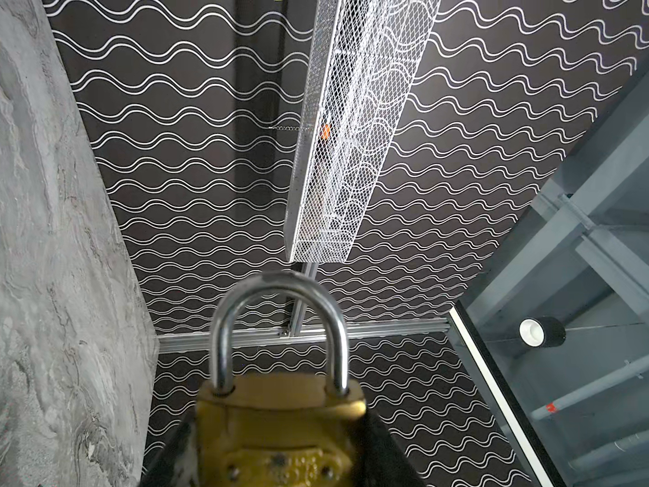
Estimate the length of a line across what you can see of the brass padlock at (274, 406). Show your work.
Physical size: about 4.6 cm
Opposite edges: (196, 406), (365, 406)
Size in the image = 365 - 196 = 169 px
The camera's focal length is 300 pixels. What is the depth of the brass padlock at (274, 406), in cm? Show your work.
Distance = focal length * physical size / size in the image = 300 * 4.6 / 169 = 8.2 cm
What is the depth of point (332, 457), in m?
0.080
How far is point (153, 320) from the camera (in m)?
0.839
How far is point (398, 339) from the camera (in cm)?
102.8
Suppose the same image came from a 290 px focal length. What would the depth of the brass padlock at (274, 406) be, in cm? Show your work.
Distance = focal length * physical size / size in the image = 290 * 4.6 / 169 = 7.9 cm
